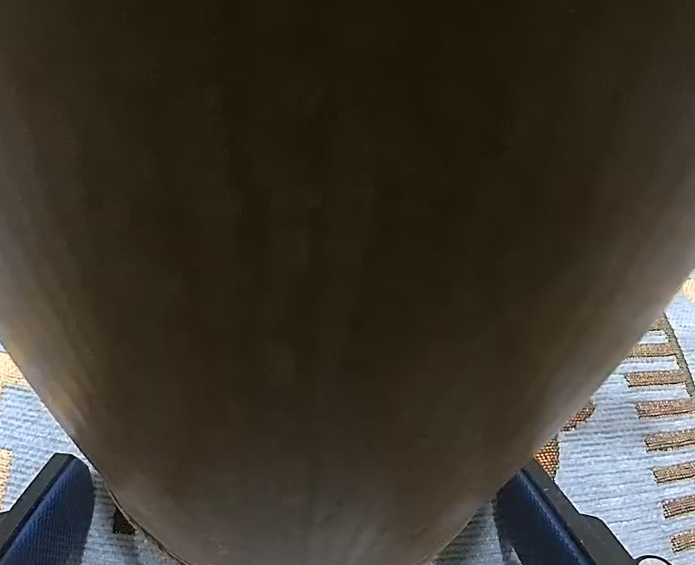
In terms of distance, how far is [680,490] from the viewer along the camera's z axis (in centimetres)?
10.9

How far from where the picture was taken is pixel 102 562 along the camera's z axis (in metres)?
0.087

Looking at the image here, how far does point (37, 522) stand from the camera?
70mm

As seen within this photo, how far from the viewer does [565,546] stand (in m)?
0.074

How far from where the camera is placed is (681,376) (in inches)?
5.27

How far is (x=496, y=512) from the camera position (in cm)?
10.4

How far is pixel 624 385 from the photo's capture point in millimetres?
130
